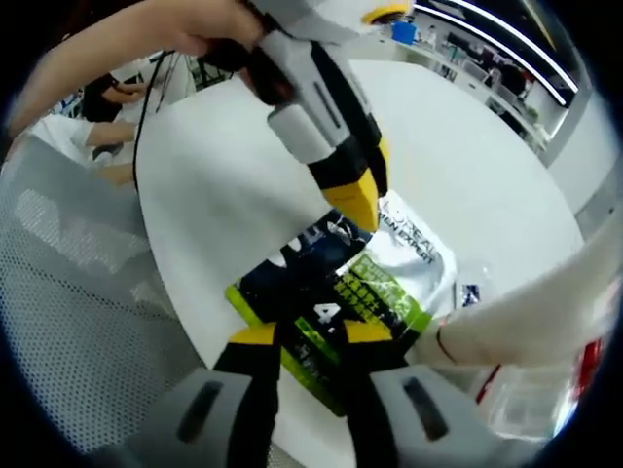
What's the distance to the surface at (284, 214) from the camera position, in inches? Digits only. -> 6.4
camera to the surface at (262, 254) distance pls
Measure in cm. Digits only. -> 14.5
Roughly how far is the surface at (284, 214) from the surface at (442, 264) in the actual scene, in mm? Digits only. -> 141
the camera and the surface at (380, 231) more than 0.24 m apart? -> No.
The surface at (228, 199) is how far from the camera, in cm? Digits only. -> 16.8
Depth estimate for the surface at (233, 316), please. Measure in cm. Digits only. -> 12.2
